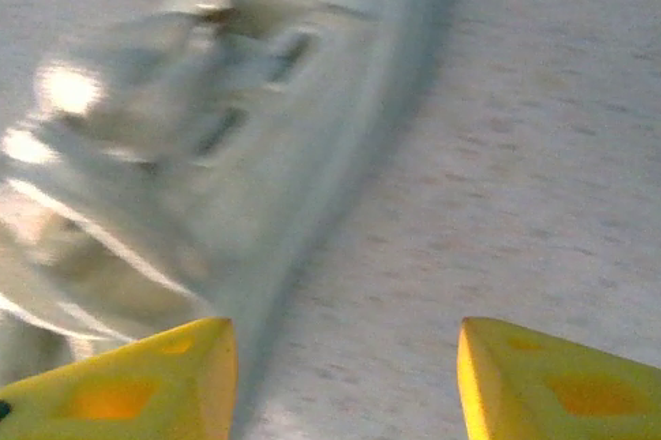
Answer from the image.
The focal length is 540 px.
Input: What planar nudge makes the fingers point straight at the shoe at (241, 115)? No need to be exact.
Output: Left 3 cm, up 1 cm
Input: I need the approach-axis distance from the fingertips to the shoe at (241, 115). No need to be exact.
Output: 8 cm
